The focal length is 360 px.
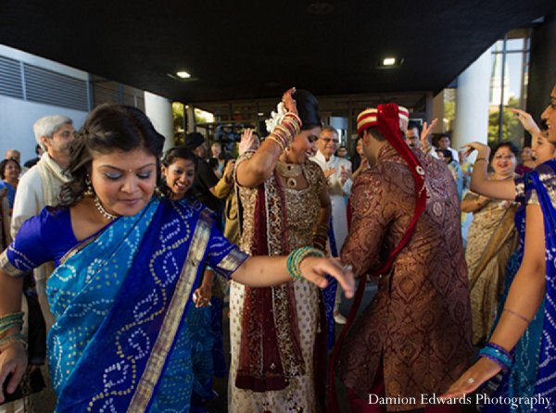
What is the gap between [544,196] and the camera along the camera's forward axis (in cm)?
111

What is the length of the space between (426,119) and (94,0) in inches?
290

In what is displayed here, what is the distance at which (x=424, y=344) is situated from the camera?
142 cm

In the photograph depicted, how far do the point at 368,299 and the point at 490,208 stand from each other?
153 centimetres

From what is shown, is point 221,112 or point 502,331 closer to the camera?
point 502,331

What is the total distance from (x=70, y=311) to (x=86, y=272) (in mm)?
124

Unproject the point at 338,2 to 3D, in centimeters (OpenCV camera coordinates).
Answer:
(64, -215, 383)

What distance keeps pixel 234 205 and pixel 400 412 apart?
5.19ft

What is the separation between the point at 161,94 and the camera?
8.66m

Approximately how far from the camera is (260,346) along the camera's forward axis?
5.40 ft

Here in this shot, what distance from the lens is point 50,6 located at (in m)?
3.73

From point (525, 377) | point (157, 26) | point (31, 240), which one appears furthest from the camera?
point (157, 26)

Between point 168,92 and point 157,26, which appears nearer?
point 157,26

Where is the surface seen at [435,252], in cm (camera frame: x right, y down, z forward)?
(61, 18, 141)

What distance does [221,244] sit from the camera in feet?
3.83

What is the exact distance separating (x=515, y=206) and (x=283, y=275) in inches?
93.6

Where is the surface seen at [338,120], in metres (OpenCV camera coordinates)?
(1.20, -1.70, 7.24)

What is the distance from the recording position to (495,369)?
3.37 feet

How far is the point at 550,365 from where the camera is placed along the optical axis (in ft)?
3.74

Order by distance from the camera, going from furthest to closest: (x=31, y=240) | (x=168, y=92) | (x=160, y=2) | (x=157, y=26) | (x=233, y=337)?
(x=168, y=92) > (x=157, y=26) > (x=160, y=2) > (x=233, y=337) > (x=31, y=240)

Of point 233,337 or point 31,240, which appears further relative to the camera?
point 233,337

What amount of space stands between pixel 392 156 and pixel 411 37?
14.2ft

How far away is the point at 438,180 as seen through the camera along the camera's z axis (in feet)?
4.80
